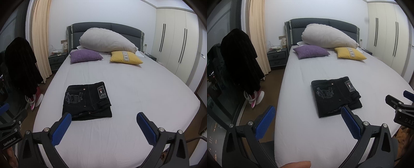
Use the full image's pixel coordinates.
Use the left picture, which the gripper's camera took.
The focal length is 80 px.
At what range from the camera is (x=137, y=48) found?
1.228m

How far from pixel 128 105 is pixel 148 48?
2767mm

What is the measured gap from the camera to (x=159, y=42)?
1.817 metres

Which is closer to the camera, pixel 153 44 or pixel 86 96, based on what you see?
pixel 86 96

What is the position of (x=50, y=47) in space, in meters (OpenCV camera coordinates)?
(-1.478, -1.178, 1.621)

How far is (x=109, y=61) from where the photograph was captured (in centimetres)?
104.1

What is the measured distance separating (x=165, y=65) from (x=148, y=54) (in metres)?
0.701

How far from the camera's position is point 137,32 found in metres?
1.716

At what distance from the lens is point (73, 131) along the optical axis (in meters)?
0.321

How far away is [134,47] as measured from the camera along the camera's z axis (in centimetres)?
120.8

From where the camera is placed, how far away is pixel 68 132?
1.020ft

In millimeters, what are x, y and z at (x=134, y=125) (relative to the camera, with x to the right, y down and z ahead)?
(160, 189, 362)

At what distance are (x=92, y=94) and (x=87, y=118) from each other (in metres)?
0.157

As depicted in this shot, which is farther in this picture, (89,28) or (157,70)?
(89,28)

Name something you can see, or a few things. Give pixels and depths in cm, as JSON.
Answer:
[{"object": "pants", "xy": [86, 100], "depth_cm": 44.7}]

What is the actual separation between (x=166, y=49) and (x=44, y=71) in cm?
348.1

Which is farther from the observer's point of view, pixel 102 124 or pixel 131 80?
pixel 131 80

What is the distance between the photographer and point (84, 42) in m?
1.263
